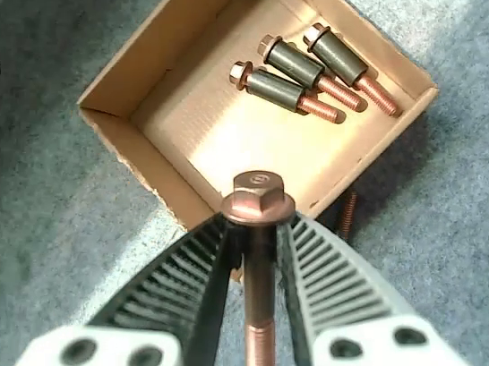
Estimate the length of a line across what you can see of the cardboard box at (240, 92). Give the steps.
Actual size ≈ 15.4 cm
Edge pixels: (151, 13), (346, 186)
Apparent size = √((346 - 151)² + (186 - 13)²) = 261 px
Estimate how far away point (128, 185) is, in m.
0.302
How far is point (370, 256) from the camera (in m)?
0.263
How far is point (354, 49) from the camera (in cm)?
26.7
